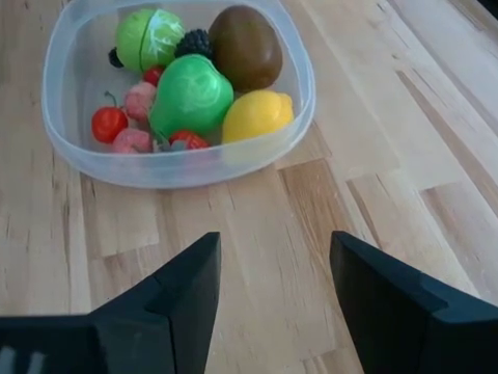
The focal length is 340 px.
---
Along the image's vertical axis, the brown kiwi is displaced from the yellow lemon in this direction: up.
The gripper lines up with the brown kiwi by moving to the left.
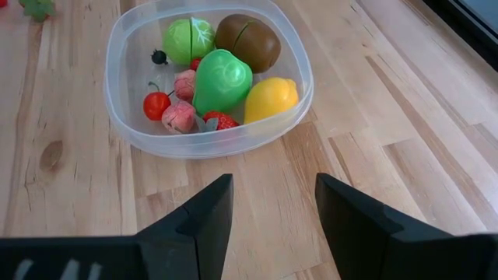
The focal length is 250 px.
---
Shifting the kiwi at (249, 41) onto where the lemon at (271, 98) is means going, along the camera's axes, 19 mm right, 55 mm down and 17 mm back.
